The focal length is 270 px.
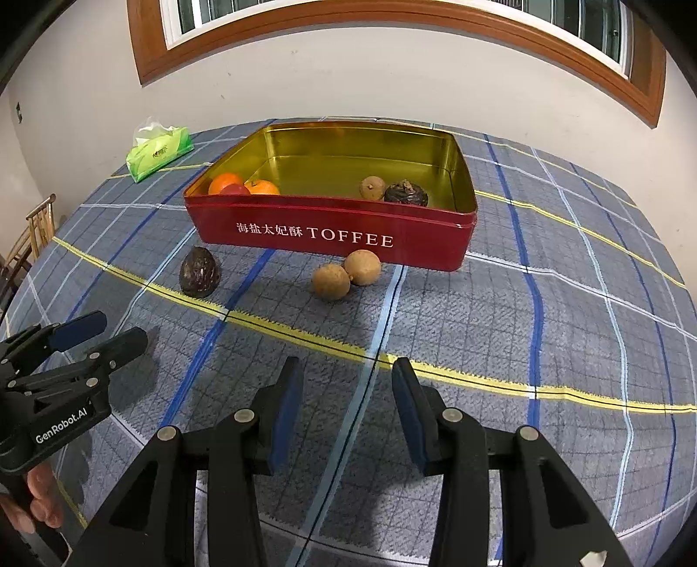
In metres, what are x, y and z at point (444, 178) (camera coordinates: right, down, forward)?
(0.113, -0.136, 0.274)

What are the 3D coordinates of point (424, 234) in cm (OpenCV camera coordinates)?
(5.2, -4.1, 16.8)

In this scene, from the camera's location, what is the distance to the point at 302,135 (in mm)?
294

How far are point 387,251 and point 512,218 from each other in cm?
15.9

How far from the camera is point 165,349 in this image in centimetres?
15.8

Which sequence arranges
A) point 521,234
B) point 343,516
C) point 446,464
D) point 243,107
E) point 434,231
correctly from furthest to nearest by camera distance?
1. point 243,107
2. point 521,234
3. point 434,231
4. point 343,516
5. point 446,464

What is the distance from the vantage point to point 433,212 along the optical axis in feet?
0.507

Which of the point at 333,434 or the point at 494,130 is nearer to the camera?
the point at 333,434

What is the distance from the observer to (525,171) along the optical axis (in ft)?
1.010

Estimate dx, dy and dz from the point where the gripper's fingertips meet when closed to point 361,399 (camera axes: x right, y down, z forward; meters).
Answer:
(0.007, 0.019, 0.008)

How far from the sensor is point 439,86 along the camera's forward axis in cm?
43.4

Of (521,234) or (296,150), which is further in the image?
(296,150)

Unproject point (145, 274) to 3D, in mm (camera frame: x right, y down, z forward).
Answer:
(-196, -21, 207)

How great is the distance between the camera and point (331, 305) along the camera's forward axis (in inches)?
6.89

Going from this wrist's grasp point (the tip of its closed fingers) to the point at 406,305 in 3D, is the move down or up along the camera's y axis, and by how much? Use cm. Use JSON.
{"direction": "up", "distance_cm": 3.1}

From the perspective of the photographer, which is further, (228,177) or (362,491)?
(228,177)

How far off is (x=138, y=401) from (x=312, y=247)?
17.5 centimetres

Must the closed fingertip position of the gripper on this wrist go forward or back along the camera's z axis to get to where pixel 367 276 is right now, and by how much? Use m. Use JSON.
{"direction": "forward", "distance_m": 0.041}

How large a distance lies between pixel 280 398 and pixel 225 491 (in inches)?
1.63

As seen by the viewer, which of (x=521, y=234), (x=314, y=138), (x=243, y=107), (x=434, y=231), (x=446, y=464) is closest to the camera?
(x=446, y=464)

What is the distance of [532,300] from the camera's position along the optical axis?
17.0cm

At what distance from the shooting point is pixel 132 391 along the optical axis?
5.39 inches

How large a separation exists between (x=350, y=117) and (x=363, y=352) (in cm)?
48.1

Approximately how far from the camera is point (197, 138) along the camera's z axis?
0.465 m

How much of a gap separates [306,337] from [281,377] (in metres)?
0.065

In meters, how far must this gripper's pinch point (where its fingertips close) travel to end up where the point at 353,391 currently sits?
0.019

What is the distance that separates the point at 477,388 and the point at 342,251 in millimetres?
133
